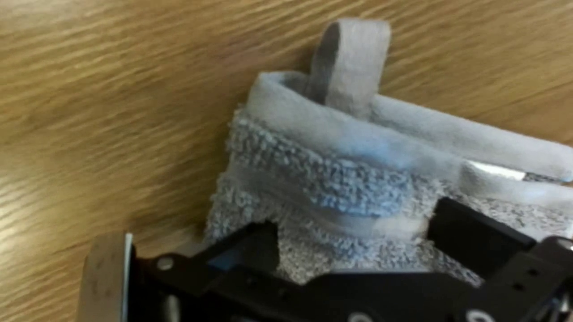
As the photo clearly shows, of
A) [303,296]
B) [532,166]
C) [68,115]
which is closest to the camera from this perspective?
[303,296]

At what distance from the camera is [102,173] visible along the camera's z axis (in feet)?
0.391

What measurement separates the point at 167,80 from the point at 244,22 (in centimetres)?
3.3

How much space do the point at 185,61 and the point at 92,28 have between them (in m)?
0.029

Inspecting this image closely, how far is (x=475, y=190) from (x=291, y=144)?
3.41 inches

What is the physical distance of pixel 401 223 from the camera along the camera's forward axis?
14.1 cm

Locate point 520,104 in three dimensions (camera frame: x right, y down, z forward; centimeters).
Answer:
(10.2, -2.5, 14.3)

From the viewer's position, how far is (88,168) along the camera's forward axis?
0.118 m

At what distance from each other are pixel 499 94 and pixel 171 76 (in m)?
0.132

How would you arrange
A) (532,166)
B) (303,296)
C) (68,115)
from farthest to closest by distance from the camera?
1. (532,166)
2. (68,115)
3. (303,296)

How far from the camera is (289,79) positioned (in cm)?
12.2

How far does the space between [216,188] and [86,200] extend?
0.047 metres

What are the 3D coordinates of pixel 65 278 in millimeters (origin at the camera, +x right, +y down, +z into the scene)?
(-90, 48, 133)

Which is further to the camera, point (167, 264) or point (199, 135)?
point (199, 135)

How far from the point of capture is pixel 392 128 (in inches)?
5.27

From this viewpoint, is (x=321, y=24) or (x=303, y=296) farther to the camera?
(x=321, y=24)

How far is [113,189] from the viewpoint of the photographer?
0.400 feet

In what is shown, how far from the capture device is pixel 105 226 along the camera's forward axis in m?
0.129

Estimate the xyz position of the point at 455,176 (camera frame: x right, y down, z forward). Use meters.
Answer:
(0.073, 0.006, 0.143)

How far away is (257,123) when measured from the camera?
0.122 meters

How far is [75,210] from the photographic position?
0.122m

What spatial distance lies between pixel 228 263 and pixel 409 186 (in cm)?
8.1

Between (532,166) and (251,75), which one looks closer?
(251,75)
